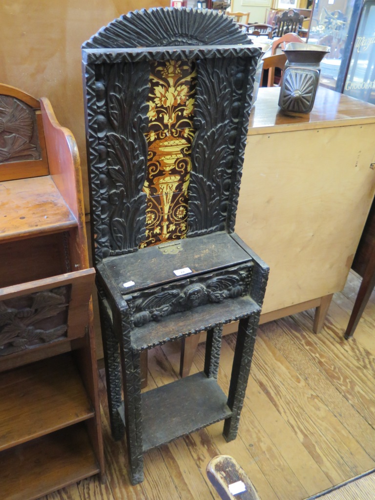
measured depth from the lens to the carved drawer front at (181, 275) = 86.8 in
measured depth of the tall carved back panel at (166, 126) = 84.5 in
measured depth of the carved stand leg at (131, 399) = 89.4 in
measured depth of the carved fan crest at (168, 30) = 78.4 in
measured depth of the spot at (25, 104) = 85.4 in
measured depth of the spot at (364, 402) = 116.2 in
